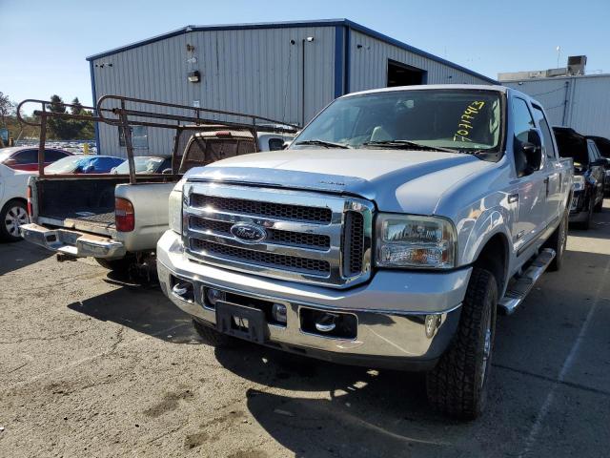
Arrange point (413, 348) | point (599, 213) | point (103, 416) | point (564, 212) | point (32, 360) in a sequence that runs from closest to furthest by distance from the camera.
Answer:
point (413, 348), point (103, 416), point (32, 360), point (564, 212), point (599, 213)

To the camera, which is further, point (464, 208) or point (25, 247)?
point (25, 247)

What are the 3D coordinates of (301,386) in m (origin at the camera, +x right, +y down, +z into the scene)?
(-0.02, 1.08, 3.27)

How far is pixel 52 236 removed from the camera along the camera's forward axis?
16.5 ft

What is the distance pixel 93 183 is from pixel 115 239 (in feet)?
6.65

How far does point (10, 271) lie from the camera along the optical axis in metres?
6.44

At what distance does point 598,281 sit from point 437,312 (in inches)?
188

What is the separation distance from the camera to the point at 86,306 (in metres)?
4.96

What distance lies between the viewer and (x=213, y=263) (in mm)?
2930

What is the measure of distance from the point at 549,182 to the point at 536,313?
1295 mm

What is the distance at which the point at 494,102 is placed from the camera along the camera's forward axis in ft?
12.2

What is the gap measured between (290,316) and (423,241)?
79 cm

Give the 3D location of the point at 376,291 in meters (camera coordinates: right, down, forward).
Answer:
(0.34, 0.30, 2.31)

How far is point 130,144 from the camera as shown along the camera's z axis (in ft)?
14.9

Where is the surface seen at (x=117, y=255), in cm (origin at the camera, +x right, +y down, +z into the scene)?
(-178, 25, 454)

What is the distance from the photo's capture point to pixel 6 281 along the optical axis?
5.91 metres

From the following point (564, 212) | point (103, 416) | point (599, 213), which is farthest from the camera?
point (599, 213)

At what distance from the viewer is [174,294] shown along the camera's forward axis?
122 inches

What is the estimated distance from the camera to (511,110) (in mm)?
3684

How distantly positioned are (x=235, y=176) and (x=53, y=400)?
190cm

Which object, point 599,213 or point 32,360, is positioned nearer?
point 32,360

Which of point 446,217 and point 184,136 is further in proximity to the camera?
point 184,136

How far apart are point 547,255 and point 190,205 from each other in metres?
4.14
